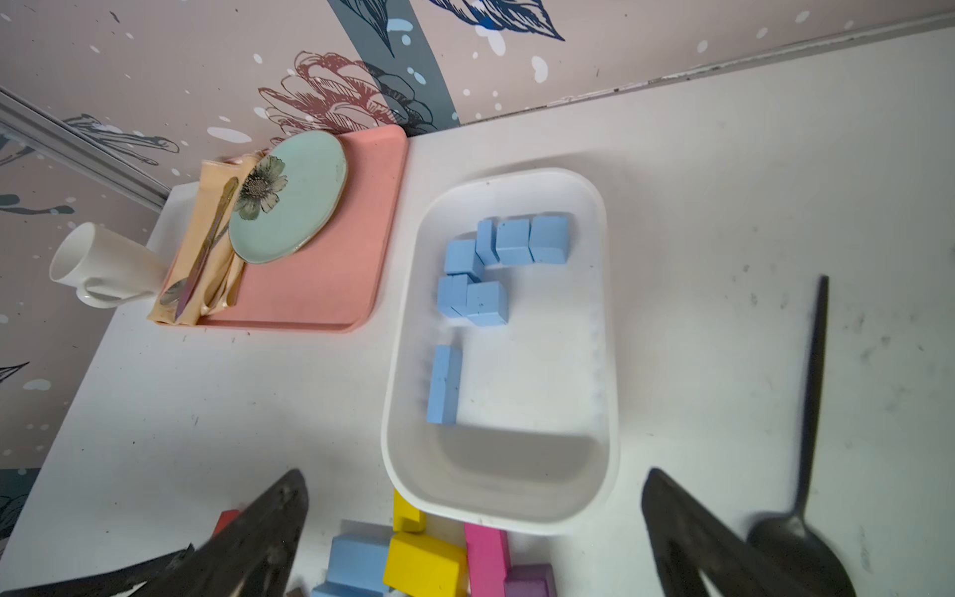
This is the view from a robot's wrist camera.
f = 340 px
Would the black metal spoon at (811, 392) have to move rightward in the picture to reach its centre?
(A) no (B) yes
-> (A)
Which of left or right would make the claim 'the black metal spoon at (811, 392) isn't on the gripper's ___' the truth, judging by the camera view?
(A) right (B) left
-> (B)
